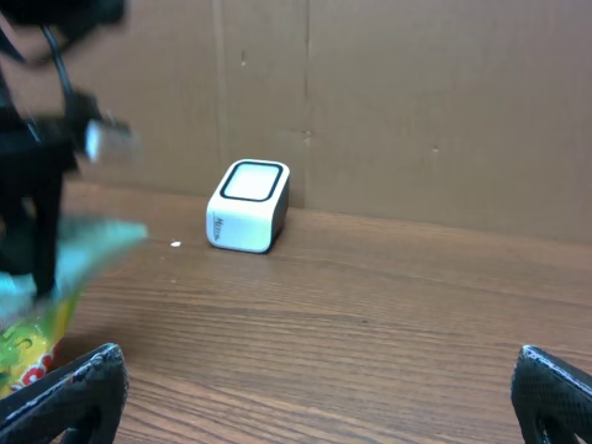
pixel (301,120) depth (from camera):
61 centimetres
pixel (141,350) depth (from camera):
36 centimetres
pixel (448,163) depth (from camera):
57 centimetres
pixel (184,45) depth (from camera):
62 centimetres
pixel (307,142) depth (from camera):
62 centimetres
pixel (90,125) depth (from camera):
27 centimetres
